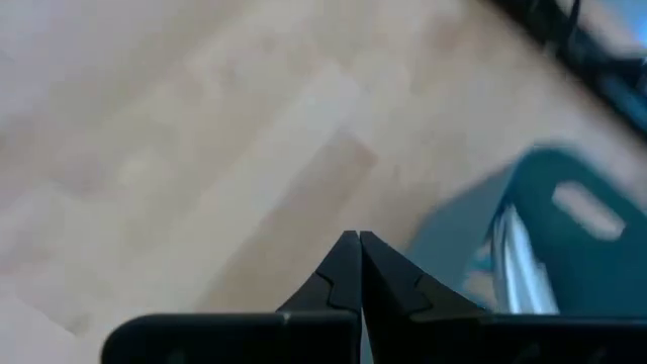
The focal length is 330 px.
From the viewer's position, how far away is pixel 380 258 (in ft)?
0.275

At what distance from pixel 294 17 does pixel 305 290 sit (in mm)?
325

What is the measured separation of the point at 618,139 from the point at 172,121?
539 mm

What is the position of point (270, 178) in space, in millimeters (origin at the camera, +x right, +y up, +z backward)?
(-48, 6, -280)

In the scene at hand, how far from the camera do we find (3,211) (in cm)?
22.0

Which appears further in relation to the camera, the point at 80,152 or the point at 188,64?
the point at 188,64

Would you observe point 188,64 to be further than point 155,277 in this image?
Yes

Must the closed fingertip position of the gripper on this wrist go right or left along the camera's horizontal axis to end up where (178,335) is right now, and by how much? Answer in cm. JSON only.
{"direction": "left", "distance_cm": 2.6}

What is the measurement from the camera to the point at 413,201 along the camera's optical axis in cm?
31.5

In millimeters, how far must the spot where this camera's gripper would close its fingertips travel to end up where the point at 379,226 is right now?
193

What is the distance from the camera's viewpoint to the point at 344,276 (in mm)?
73

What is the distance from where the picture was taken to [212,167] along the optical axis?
0.880ft

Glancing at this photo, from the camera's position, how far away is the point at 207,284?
0.804 feet

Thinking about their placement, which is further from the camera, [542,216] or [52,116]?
[542,216]

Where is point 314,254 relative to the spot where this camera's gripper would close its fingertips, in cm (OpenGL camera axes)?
(-2.0, -3.9, -16.5)

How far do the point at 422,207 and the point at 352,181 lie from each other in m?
0.074

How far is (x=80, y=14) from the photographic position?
0.268m

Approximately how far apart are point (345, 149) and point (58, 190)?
226 mm

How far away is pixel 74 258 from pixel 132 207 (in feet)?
0.161

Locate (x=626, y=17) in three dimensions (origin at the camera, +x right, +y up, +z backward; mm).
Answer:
(443, 248, -480)

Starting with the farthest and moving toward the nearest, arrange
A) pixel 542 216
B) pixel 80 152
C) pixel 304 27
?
pixel 304 27
pixel 542 216
pixel 80 152

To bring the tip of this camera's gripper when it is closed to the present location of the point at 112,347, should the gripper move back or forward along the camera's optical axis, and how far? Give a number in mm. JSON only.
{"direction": "back", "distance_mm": 73}

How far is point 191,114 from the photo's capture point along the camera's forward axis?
27.4 centimetres

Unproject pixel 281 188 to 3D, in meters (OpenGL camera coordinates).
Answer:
(-0.038, -0.003, -0.280)

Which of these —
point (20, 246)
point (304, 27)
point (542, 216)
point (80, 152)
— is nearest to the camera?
point (20, 246)

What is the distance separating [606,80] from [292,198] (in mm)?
441

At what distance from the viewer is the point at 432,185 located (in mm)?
325
